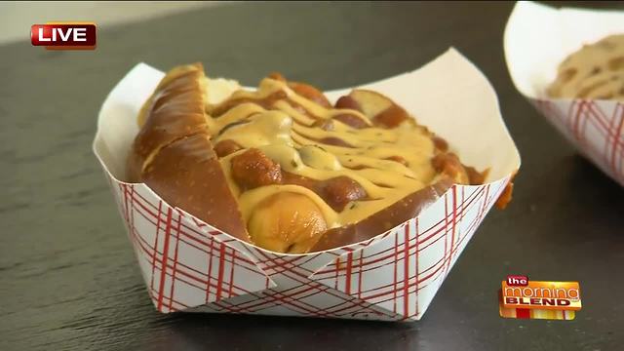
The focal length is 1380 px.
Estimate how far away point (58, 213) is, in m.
0.590
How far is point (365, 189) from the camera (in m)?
0.500
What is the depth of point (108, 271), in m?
0.544
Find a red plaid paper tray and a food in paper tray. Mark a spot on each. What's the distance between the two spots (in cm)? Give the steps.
Red plaid paper tray: at (328, 274), depth ≈ 47.0 cm
Food in paper tray: at (289, 160), depth ≈ 50.4 cm
Difference in the image plane ≈ 4.2 cm
Depth difference = 50.4 - 47.0 = 3.4 cm
Total distance = √(difference in the image plane² + depth difference²) = √(4.2² + 3.4²) = 5.4 cm
